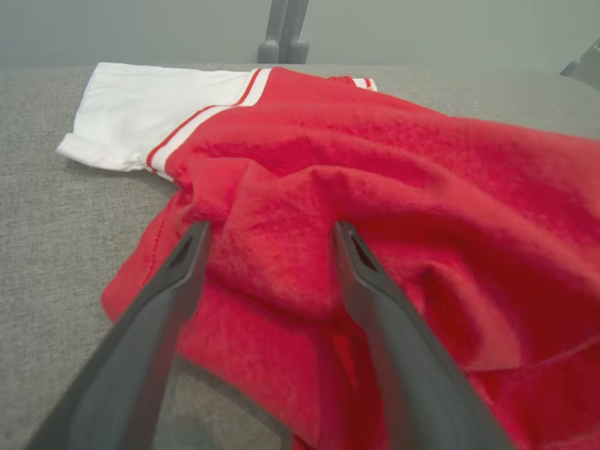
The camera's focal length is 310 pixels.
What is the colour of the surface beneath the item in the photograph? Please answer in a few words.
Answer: Grey
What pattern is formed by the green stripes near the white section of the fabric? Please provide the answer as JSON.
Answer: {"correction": "The stripes near the white section are not green; they are red and white.", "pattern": "parallel bands"}
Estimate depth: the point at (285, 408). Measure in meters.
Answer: ~0.101 metres.
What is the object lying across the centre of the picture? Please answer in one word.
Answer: Garment
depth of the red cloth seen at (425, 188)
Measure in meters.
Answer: ~0.110 metres.
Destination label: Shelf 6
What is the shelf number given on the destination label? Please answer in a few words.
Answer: Shelf 6
